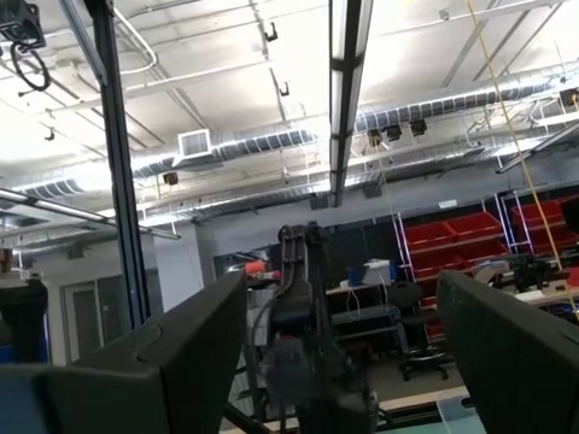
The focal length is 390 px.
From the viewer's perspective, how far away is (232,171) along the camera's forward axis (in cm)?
485.1

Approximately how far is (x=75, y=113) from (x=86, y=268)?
2254mm

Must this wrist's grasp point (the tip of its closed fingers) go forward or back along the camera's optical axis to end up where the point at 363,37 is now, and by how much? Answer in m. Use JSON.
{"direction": "forward", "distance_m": 1.899}

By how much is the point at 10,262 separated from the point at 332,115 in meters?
3.101

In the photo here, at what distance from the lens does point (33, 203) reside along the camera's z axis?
166.80 inches

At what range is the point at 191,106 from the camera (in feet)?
12.408

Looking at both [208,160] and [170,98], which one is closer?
[170,98]

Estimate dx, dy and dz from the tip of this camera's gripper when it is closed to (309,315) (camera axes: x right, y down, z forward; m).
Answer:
(0.014, 0.117, 0.432)

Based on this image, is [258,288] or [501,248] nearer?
[258,288]

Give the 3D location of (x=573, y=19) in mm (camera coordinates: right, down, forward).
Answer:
(2498, -1734, 3319)

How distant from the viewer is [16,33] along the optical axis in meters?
2.290

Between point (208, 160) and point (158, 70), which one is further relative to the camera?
point (208, 160)

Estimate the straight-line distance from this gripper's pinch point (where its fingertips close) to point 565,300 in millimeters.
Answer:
2628

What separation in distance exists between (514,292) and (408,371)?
5.000 ft

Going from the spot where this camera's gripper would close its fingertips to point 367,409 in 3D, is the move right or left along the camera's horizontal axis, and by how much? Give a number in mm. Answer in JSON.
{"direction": "right", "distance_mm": 88}

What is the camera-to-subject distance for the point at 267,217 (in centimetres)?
523.9

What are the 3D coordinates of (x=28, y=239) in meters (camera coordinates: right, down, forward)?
(-3.307, 0.284, 5.031)

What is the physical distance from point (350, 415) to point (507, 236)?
4.463m

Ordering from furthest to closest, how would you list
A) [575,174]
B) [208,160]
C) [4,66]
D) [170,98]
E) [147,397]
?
[575,174] > [208,160] > [170,98] > [4,66] > [147,397]

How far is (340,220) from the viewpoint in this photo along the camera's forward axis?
16.246 ft

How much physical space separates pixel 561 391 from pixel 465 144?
16.940ft

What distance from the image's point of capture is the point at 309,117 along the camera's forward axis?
161.67 inches

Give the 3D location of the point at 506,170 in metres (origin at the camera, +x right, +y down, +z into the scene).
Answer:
(2.745, -0.588, 4.828)

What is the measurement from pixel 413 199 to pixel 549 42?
213.4 cm

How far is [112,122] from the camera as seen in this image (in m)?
0.840

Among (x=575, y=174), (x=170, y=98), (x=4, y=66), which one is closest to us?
(x=4, y=66)

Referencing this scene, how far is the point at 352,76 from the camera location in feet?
7.821
